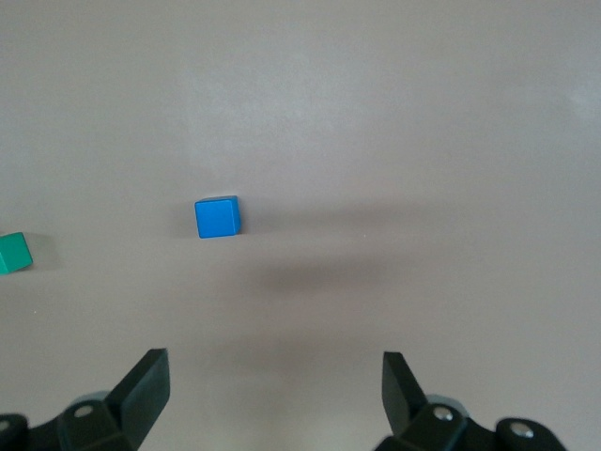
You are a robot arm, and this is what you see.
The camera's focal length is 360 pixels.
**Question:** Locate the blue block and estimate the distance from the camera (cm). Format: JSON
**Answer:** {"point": [218, 218], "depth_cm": 48.3}

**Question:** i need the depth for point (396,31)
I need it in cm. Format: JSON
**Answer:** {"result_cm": 48.6}

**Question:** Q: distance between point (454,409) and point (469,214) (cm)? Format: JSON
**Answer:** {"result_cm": 48.1}

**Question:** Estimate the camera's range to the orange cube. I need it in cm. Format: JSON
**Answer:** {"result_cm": null}

